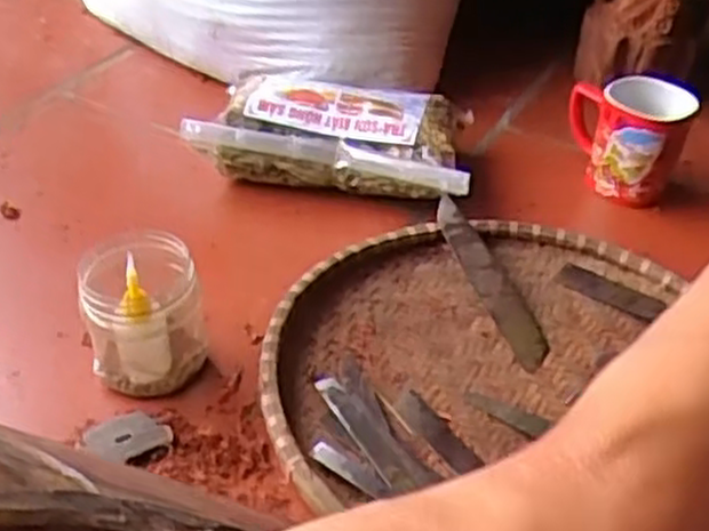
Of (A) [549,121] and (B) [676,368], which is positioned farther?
(A) [549,121]

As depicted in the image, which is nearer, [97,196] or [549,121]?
[97,196]

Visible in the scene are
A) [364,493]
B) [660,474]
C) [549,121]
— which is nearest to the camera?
[660,474]

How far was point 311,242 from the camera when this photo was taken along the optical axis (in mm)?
748

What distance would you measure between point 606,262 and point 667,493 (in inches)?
22.09

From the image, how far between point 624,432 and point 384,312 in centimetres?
49.8

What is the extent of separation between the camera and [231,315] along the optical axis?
65.7cm

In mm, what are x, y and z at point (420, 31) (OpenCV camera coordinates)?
(62, -223, 861)

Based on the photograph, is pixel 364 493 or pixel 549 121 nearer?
pixel 364 493

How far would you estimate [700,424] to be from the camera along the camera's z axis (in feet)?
0.542

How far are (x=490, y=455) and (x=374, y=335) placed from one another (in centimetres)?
12.4

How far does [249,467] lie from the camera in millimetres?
547

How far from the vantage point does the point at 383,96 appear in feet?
2.571

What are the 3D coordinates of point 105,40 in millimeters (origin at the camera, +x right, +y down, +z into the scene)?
(-281, -255, 1022)

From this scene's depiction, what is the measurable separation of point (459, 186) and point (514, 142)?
0.166m

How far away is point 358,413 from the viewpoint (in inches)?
22.47

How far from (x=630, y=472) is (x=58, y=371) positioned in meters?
0.514

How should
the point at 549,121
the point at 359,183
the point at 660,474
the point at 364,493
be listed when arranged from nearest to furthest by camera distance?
the point at 660,474
the point at 364,493
the point at 359,183
the point at 549,121

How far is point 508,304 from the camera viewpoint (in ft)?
2.161

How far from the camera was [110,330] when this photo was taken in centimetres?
54.8

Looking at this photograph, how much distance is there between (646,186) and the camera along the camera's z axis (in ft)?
2.520

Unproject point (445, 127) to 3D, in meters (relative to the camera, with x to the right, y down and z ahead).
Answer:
(0.078, -0.118, 0.778)

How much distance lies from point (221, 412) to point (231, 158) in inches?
10.29
